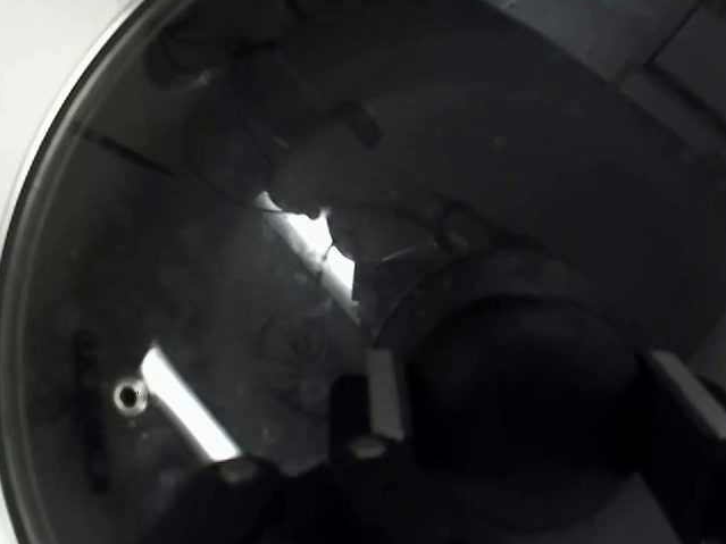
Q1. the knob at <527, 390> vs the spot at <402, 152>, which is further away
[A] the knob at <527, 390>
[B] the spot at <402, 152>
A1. [B]

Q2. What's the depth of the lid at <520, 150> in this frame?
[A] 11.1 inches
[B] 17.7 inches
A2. [A]

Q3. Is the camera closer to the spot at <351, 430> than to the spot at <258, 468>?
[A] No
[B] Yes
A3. [A]

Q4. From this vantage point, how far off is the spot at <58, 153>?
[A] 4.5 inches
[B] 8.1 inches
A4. [B]

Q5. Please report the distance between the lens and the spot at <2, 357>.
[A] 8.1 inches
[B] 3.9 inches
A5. [A]

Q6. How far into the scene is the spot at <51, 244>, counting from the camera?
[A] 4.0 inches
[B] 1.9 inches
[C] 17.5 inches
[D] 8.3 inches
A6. [D]

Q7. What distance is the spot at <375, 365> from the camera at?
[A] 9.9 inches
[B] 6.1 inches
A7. [B]

